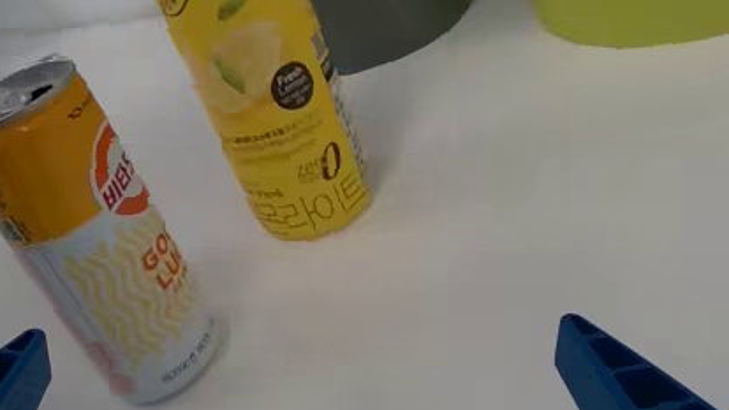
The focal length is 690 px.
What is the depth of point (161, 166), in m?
0.464
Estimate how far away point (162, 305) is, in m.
0.261
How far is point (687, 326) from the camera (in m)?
0.225
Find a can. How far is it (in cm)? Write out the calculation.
Location: (41, 153)
Edges: (28, 270), (148, 196)
Span in pixels = √((148 − 28)² + (270 − 196)²) = 141 px
True span ≈ 4.9 cm
Depth = focal length × true span / span in pixels = 690 × 4.9 / 141 = 24.0 cm
